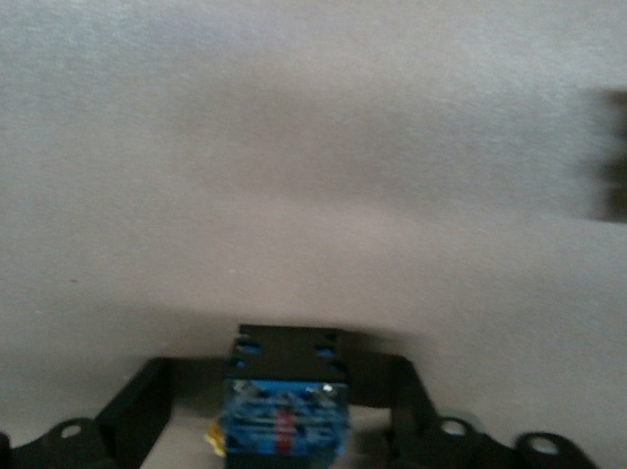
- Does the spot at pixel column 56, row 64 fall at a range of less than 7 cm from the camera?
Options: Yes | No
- No
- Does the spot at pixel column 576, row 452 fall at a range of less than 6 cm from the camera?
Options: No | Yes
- No
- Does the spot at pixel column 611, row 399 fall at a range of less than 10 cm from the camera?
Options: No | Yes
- No
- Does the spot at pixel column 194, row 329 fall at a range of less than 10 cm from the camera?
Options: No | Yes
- No
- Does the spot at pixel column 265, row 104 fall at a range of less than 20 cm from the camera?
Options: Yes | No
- Yes
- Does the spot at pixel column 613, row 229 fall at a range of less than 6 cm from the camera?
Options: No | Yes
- No
